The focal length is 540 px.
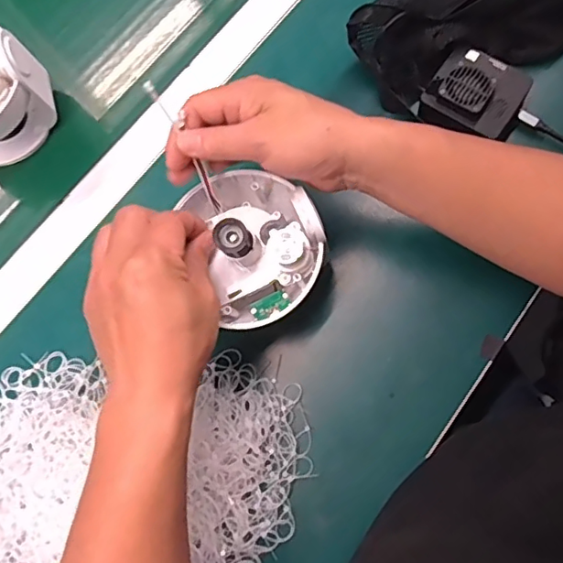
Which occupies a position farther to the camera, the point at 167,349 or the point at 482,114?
the point at 482,114

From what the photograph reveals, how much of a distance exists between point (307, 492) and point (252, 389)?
8.9 cm

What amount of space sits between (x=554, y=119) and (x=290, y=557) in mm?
507

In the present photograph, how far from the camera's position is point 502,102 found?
432 millimetres

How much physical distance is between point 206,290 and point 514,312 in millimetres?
250

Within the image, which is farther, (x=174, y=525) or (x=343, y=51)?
(x=343, y=51)

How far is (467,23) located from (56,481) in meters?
0.489

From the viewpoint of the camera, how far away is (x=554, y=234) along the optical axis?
0.354 meters

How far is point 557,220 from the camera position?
0.346 m

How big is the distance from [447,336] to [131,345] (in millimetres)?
246

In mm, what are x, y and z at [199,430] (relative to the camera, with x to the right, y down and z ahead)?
(-61, 112, 434)

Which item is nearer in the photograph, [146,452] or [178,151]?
[146,452]

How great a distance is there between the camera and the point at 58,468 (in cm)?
43.5

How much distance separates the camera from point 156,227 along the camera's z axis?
0.355 m

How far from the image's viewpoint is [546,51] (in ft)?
1.531

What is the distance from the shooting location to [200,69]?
1.744 ft

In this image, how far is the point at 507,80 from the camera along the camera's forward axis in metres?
0.432

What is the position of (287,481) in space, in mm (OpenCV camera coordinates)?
(7, 152, 433)

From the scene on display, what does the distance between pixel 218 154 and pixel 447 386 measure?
0.816 feet

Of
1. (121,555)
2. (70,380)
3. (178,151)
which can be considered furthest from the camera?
(70,380)

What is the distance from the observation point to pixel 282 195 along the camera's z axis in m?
0.432

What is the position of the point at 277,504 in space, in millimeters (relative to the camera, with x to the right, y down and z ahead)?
(-1, 169, 431)

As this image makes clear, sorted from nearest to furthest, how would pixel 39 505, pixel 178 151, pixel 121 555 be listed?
1. pixel 121 555
2. pixel 178 151
3. pixel 39 505
